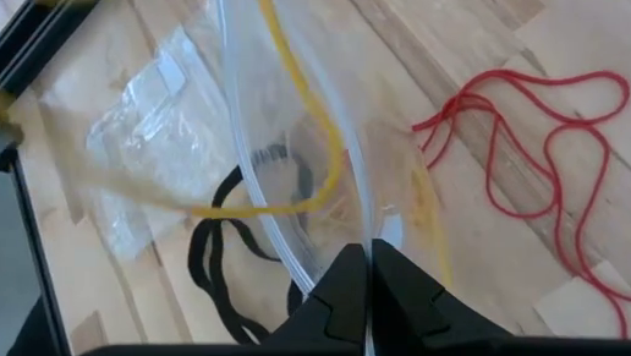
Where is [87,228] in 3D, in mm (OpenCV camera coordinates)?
(-223, 49, 391)

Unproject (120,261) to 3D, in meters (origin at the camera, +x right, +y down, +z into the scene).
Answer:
(-0.177, 0.076, 0.361)

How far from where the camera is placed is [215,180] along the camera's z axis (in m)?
0.323

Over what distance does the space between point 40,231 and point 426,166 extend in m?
0.408

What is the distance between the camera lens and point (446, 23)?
0.261 metres

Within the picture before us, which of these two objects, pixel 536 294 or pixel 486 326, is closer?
pixel 486 326

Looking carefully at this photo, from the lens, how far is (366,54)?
0.932ft

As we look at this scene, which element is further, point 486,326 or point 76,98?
point 76,98

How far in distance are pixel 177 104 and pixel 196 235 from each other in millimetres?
123

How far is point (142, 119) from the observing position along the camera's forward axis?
14.91 inches

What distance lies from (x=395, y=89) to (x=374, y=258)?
0.200 m

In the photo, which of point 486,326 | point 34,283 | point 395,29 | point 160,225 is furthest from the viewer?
point 34,283

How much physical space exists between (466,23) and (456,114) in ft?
0.197

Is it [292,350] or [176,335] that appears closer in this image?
[292,350]

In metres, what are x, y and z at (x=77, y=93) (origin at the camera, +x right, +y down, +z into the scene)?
(-0.257, -0.091, 0.438)

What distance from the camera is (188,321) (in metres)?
0.314

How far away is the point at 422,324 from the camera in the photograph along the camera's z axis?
0.200 ft

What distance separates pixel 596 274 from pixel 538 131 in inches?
3.25

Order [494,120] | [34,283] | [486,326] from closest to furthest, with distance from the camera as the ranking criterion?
[486,326], [494,120], [34,283]

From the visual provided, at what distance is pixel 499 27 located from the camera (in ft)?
0.804

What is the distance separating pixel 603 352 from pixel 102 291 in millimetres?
410

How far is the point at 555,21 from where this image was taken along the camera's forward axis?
0.756ft

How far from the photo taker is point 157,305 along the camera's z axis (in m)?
0.332
